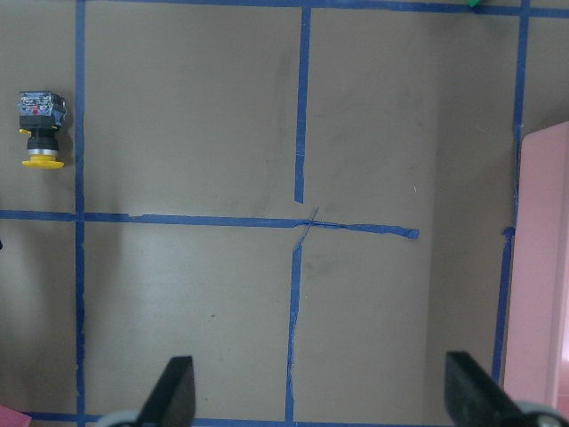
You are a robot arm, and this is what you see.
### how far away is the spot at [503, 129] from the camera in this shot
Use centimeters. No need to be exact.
Roughly 45 cm from the viewpoint.

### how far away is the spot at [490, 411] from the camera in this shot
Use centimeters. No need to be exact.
Roughly 11 cm from the viewpoint.

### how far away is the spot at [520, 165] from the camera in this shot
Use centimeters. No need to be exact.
Roughly 45 cm from the viewpoint.

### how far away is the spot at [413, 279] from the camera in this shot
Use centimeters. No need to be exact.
Roughly 46 cm from the viewpoint.

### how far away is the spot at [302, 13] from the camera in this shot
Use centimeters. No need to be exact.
Roughly 44 cm from the viewpoint.

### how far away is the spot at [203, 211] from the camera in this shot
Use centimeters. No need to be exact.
Roughly 45 cm from the viewpoint.

